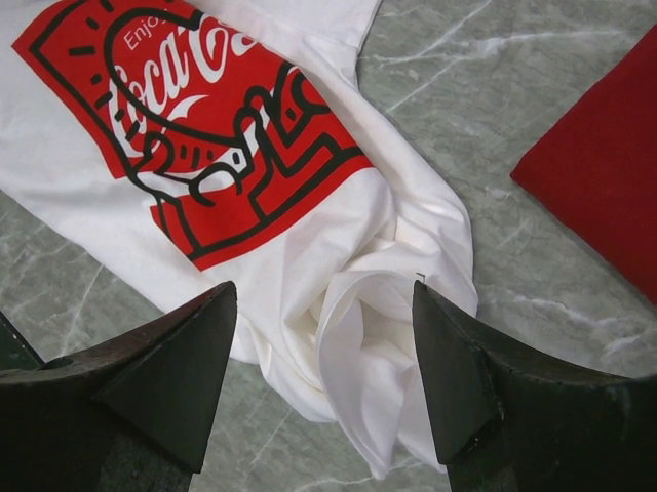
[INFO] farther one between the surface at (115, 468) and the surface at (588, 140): surface at (588, 140)
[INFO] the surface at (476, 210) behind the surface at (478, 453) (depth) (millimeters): 200
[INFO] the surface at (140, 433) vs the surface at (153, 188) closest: surface at (140, 433)
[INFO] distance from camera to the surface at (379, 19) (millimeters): 298
